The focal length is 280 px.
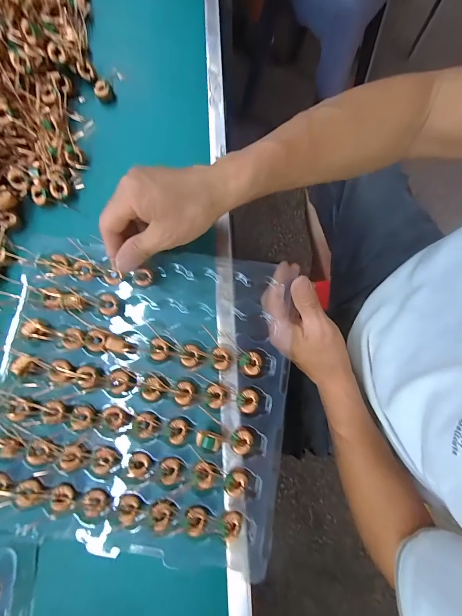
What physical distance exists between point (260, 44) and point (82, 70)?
1.057m

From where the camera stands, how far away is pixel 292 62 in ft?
3.816

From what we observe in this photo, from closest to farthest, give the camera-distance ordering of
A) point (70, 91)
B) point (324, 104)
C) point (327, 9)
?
point (324, 104) → point (70, 91) → point (327, 9)

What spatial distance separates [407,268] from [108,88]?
43.5 cm

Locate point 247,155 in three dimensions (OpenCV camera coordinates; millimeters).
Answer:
(15, -135, 262)

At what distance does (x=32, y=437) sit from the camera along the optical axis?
0.881 feet

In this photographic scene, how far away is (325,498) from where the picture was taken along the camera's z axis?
2.888ft

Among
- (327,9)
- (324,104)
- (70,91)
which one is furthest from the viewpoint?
(327,9)

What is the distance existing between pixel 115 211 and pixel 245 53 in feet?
4.080

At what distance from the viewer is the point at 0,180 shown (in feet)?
1.082

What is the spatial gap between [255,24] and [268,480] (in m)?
1.414

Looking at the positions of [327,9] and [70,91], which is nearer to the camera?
[70,91]

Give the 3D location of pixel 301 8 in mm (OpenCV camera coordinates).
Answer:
(193, -804, 813)

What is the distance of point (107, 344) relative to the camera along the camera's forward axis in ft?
0.916

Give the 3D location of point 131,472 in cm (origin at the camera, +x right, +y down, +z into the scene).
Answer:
(-9.3, 15.5, 25.9)

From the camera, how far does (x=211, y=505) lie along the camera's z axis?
249mm

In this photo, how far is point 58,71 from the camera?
36.3 centimetres

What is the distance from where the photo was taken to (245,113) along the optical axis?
4.058ft

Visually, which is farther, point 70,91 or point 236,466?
point 70,91

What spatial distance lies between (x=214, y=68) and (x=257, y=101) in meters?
1.009

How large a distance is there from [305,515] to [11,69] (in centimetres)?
119.5

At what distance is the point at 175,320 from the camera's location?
30.7cm

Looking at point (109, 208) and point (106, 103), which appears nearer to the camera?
point (109, 208)
